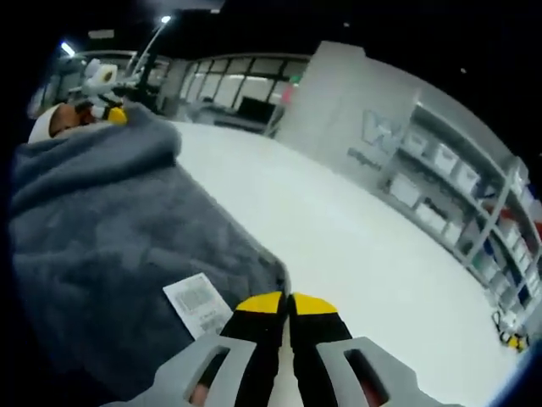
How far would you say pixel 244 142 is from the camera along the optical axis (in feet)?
1.914

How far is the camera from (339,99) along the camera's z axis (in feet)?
7.056

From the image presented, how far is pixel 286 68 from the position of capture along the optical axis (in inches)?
114.72

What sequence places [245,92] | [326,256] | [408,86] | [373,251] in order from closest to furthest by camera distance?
[326,256] → [373,251] → [408,86] → [245,92]

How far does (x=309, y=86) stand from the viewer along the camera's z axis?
7.321ft

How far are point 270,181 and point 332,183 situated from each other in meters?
0.271

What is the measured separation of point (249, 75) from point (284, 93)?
206.4 cm

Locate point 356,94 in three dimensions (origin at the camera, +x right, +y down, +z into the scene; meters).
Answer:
(1.055, -1.662, 2.022)

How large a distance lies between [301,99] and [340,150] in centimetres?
99.9

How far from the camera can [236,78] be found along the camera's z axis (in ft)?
11.665

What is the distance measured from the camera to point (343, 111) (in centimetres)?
218.5

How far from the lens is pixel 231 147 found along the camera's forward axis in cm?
46.1

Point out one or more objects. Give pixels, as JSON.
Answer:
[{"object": "towel", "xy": [110, 229]}, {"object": "white care label", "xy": [199, 303]}]

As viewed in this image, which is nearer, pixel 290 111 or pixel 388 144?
pixel 388 144

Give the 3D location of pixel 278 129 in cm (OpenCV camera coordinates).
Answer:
(-6.5, -128.6, 263.9)

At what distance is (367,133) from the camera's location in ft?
6.970

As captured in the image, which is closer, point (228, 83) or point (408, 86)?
point (408, 86)

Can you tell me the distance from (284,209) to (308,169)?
36.1 cm
